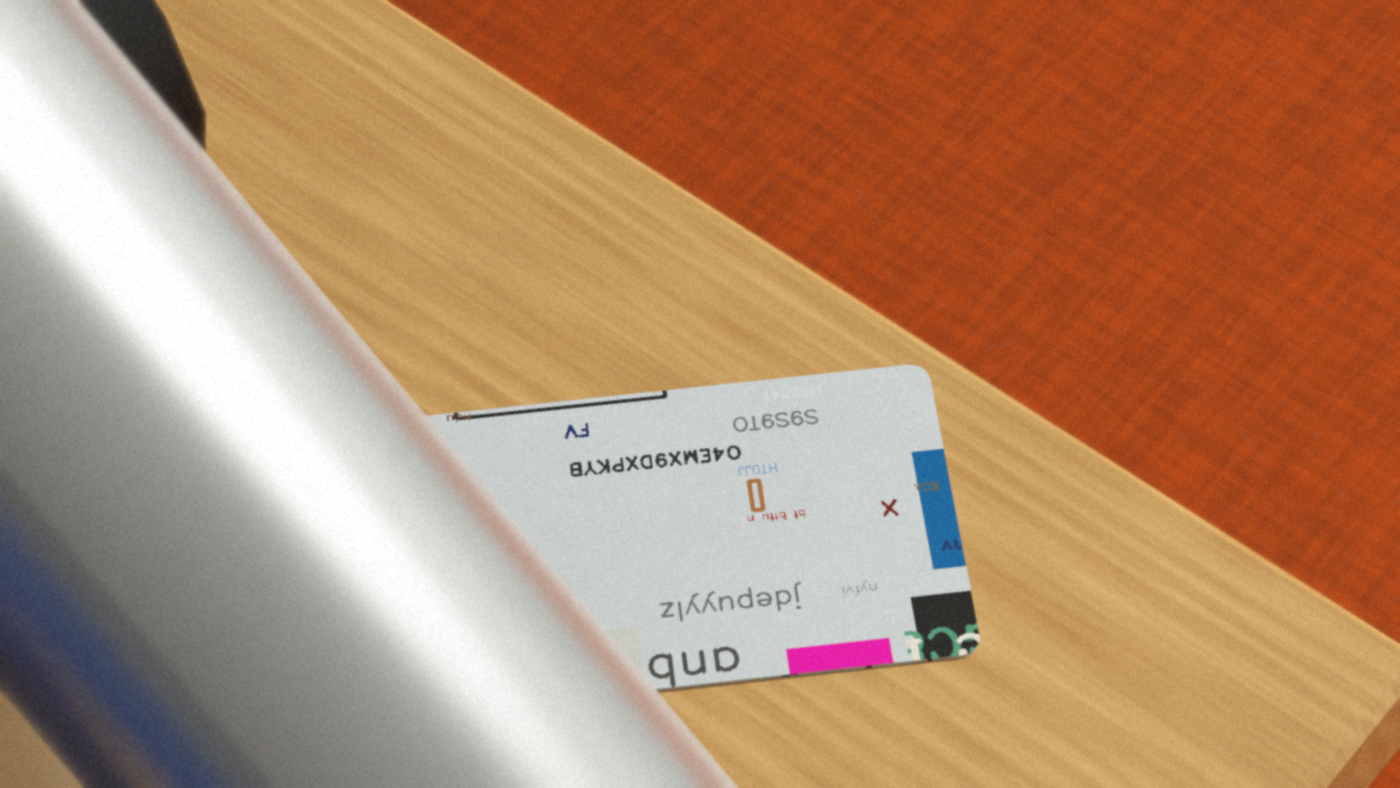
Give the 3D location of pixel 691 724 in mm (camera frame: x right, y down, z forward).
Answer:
(-1, 49, 478)

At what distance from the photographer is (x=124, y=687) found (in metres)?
0.262

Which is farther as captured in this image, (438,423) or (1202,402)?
(1202,402)

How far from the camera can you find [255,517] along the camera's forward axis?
0.854 feet

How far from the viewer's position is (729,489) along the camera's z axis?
0.501 metres

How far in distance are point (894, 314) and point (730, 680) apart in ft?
3.661

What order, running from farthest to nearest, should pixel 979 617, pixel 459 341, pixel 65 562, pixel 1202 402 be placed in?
1. pixel 1202 402
2. pixel 459 341
3. pixel 979 617
4. pixel 65 562

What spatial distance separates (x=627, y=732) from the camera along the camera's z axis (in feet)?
0.890

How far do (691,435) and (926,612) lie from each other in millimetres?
49

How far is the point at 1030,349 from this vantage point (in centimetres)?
157.6

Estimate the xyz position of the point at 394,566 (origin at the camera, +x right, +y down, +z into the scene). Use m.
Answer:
(-0.025, 0.014, 0.264)

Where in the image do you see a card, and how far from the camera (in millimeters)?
[742,521], 498 millimeters

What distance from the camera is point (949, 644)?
484 millimetres

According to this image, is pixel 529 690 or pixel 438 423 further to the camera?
pixel 438 423

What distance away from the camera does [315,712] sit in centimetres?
26.0

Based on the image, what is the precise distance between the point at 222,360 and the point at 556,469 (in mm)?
242

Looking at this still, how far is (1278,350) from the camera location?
1573 mm

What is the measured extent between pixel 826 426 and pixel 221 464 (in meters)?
0.254
